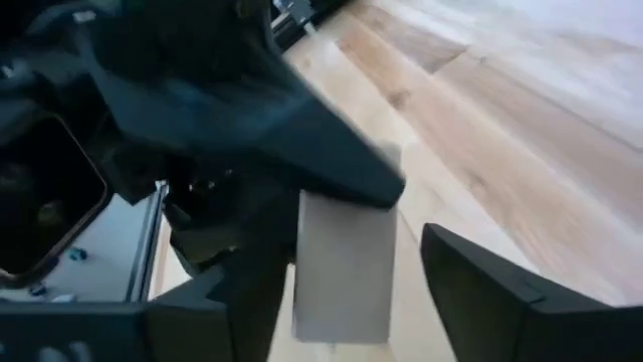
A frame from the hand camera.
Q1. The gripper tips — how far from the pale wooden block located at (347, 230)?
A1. Estimated at 0.020 m.

